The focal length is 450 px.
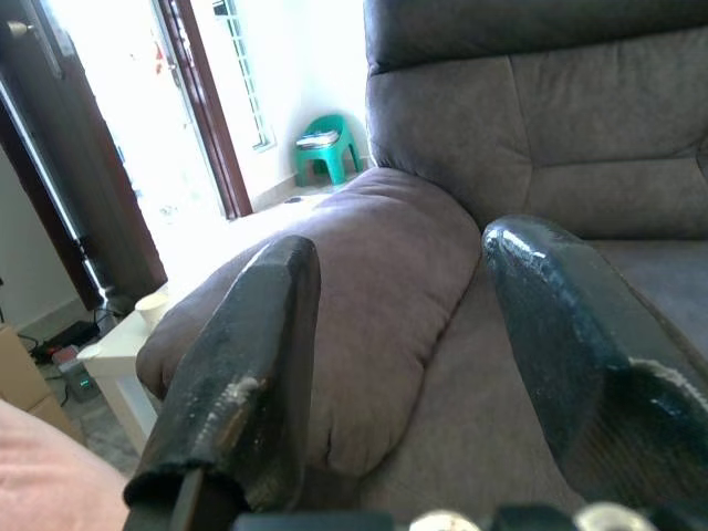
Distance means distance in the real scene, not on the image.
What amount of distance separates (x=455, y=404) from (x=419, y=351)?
0.064m

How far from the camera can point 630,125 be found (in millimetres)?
662

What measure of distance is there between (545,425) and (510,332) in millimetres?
21

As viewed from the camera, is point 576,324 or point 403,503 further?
point 403,503

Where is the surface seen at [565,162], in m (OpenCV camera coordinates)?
(0.330, -0.149, 0.700)

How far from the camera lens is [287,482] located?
2.69 inches

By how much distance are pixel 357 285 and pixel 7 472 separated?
310mm

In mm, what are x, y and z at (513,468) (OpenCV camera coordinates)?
(134, 179, 378)

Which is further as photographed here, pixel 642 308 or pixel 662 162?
pixel 662 162

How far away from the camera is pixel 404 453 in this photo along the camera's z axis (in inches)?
16.35

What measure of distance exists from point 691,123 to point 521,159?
0.755ft

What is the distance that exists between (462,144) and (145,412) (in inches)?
32.55

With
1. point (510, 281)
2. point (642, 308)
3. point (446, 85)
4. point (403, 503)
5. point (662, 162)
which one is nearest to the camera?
point (642, 308)

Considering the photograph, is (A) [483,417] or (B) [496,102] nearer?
(A) [483,417]

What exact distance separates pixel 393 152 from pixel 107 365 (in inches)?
26.72

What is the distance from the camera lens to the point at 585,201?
68.9 cm

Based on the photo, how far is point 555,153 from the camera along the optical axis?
0.704 meters

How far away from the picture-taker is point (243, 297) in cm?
6.8

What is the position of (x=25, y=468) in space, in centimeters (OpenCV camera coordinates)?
(-20.0, 12.9, 27.1)

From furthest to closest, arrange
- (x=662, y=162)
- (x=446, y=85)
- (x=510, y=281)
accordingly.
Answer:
(x=446, y=85) → (x=662, y=162) → (x=510, y=281)

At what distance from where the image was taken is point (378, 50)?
83.5cm

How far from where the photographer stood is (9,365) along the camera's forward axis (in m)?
0.882

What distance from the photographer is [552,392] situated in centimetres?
7.1
